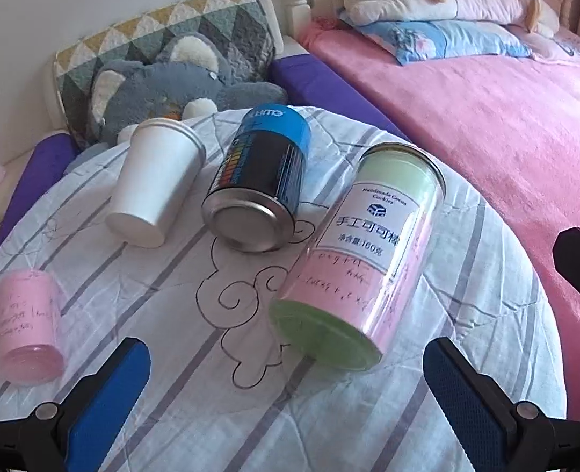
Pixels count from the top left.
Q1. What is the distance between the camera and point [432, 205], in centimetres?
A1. 18.5 centimetres.

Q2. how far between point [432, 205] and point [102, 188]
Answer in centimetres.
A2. Looks like 32.0 centimetres.

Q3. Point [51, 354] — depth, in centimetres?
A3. It's 17.1 centimetres away.

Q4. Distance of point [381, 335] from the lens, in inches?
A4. The camera is 5.5 inches from point [381, 335].

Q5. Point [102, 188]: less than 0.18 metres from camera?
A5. no

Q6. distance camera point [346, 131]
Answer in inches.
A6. The camera is 12.8 inches from point [346, 131].

